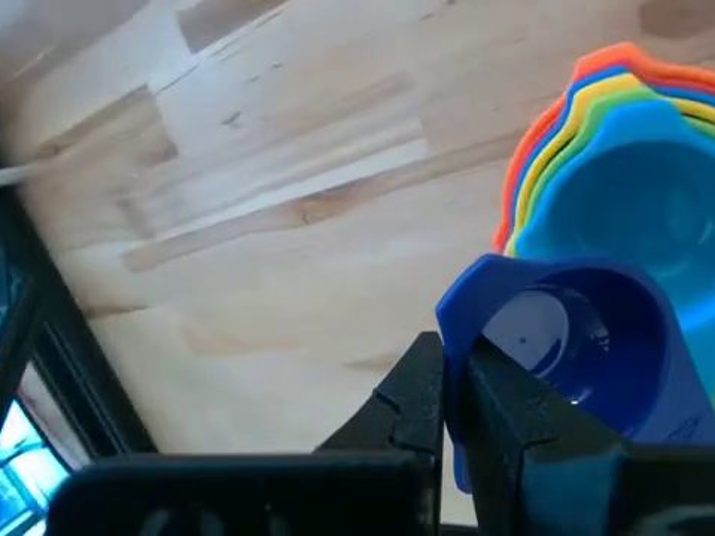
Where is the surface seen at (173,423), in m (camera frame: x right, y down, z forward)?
(-0.153, 0.131, 0.421)

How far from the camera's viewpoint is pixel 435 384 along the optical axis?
76 millimetres

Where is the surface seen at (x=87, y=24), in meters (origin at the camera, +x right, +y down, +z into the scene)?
(-0.155, -0.141, 0.293)

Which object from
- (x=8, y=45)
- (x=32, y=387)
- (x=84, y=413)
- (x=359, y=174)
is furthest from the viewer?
(x=32, y=387)

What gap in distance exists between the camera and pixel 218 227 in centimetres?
30.5

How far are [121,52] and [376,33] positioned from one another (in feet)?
0.534

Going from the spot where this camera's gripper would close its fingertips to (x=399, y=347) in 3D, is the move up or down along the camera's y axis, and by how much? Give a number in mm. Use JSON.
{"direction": "down", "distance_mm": 26}

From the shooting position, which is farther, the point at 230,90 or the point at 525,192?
the point at 230,90

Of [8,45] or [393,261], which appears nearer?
[393,261]

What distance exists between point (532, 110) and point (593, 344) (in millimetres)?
114

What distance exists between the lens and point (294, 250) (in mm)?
284

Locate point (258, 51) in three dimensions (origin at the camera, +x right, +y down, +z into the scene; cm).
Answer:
(-4.9, -10.8, 24.6)

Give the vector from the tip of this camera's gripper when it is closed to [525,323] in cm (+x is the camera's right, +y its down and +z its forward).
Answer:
(2.0, -0.5, 0.9)

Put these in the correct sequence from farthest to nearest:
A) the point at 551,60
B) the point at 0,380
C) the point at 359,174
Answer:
the point at 0,380, the point at 359,174, the point at 551,60

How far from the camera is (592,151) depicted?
0.127 meters

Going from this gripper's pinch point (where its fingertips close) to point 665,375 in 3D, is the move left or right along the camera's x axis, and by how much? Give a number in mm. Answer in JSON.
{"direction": "right", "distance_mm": 50}

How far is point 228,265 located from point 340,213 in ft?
0.312

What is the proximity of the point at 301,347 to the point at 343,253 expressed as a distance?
0.257 feet

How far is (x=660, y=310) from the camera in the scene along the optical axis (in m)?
0.104

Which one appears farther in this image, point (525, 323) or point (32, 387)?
point (32, 387)

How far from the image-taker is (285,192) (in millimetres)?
271

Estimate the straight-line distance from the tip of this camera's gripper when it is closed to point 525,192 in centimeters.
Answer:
6.4

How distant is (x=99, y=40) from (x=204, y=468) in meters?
0.328

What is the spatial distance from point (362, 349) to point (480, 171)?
0.129 meters

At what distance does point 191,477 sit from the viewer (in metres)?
0.035

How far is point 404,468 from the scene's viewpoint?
0.112 ft

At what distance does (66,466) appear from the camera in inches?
21.04
